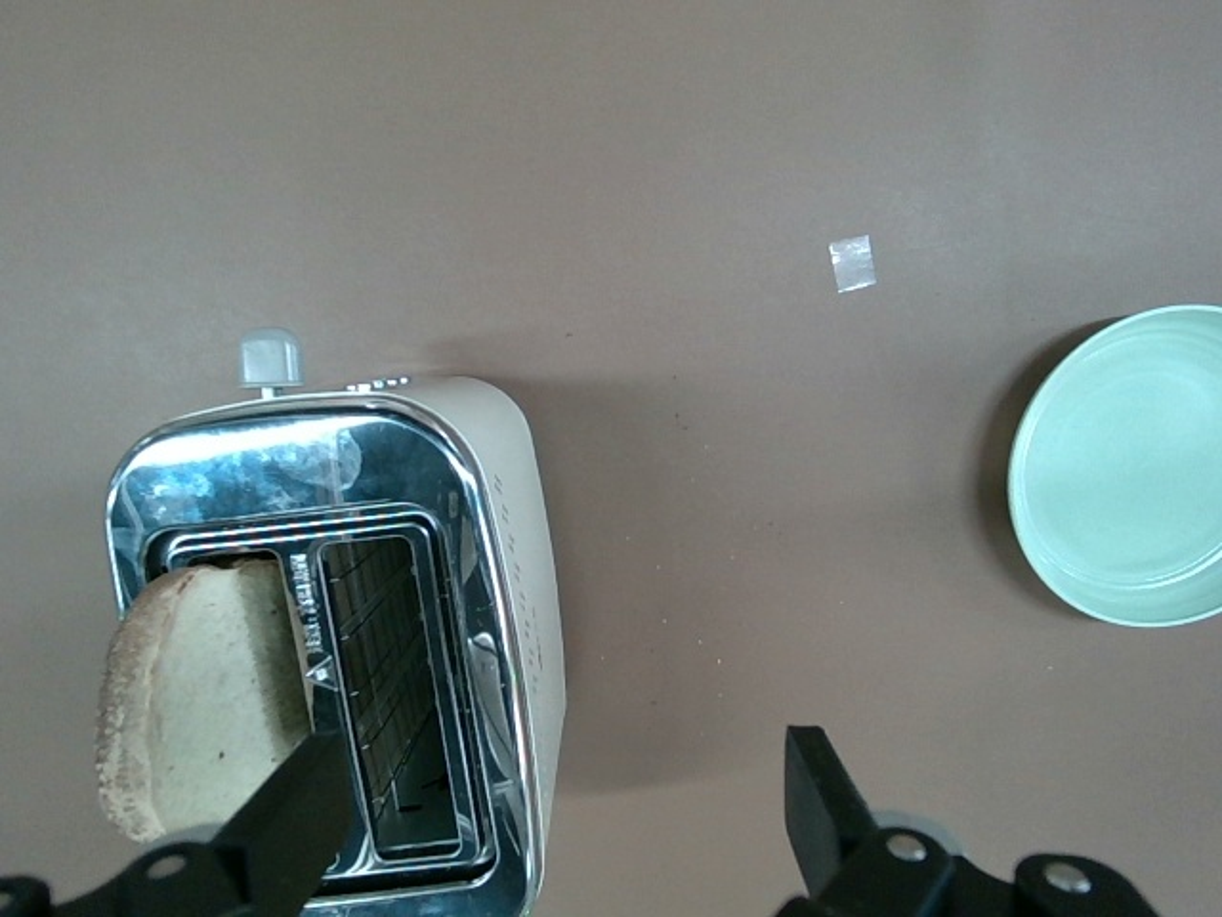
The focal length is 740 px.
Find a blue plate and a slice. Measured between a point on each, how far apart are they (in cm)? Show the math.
Blue plate: at (1117, 444), depth ≈ 46.0 cm
Slice: at (205, 707), depth ≈ 26.3 cm
Gap across the image ≈ 47.2 cm
Depth gap = 46.0 − 26.3 = 19.7 cm
Total distance = √(gap across the image² + depth gap²) = √(47.2² + 19.7²) = 51.1 cm
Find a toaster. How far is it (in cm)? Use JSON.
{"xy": [392, 491], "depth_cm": 27.7}
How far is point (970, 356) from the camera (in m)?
0.456
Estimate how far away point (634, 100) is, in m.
0.429
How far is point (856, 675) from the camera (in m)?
0.490
